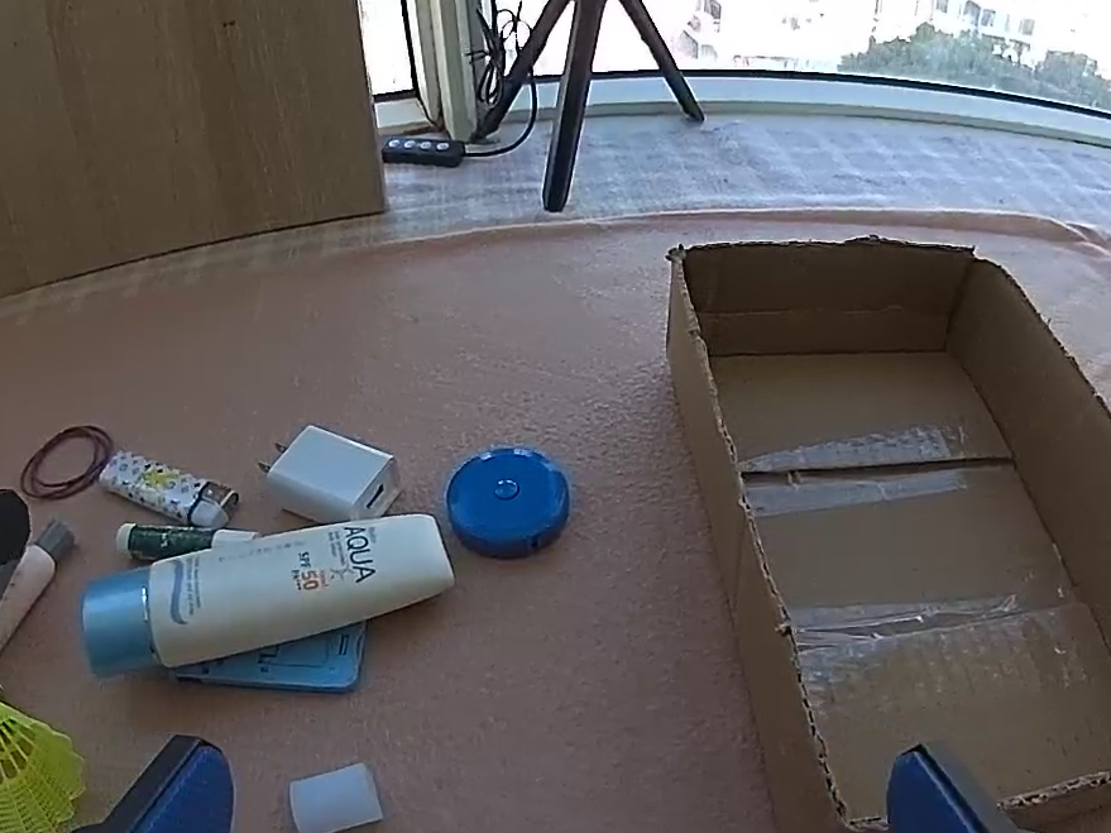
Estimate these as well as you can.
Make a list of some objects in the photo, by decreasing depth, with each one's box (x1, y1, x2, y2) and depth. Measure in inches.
white power adapter: [264, 425, 401, 523], 12.2 in
blue round lid: [445, 447, 570, 559], 12.2 in
green glue stick: [116, 523, 254, 562], 12.0 in
blue card: [172, 622, 365, 691], 10.9 in
sunscreen tube: [82, 514, 454, 678], 10.3 in
blue round lid: [81, 568, 158, 679], 9.9 in

